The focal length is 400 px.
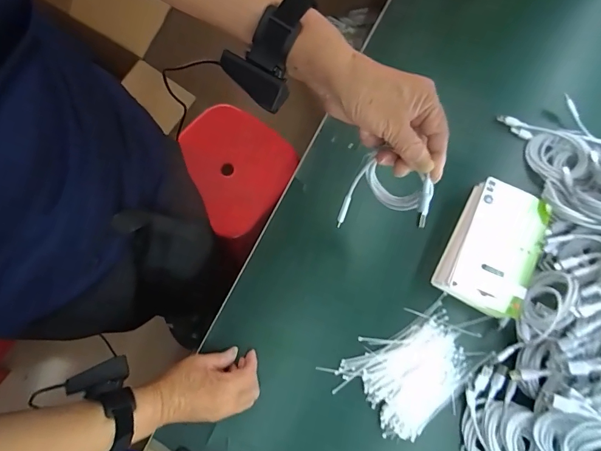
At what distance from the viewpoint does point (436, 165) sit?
0.390 metres

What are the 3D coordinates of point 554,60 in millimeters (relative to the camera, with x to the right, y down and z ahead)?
(603, -394, 989)

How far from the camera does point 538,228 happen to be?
1.909 feet

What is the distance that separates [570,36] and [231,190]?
2.789 ft

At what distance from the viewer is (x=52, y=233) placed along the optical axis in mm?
311

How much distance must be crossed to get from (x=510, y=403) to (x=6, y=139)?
24.67 inches

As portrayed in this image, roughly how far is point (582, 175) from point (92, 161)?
676mm

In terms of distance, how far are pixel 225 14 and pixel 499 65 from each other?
951 millimetres

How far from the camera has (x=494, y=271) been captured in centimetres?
57.0

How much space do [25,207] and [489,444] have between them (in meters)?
0.588

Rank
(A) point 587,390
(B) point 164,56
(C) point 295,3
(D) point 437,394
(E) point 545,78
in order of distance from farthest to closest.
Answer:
(B) point 164,56, (E) point 545,78, (D) point 437,394, (A) point 587,390, (C) point 295,3

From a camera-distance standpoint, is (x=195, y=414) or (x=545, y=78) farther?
(x=545, y=78)

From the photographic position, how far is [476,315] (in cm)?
60.3

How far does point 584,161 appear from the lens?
0.629 metres

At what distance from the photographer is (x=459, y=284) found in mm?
566

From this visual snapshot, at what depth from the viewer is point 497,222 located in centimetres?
58.7

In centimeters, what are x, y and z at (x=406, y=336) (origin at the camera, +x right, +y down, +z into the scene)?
(15.1, 15.9, 58.0)

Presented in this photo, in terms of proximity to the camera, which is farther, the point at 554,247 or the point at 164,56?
the point at 164,56

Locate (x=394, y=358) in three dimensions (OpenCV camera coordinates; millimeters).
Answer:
(132, 189, 574)

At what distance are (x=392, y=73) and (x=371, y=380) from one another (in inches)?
16.10

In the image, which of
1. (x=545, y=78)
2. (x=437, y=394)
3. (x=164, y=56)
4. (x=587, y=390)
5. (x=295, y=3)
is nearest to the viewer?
(x=295, y=3)

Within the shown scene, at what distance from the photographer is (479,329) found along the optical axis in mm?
596

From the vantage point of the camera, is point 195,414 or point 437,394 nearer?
point 195,414
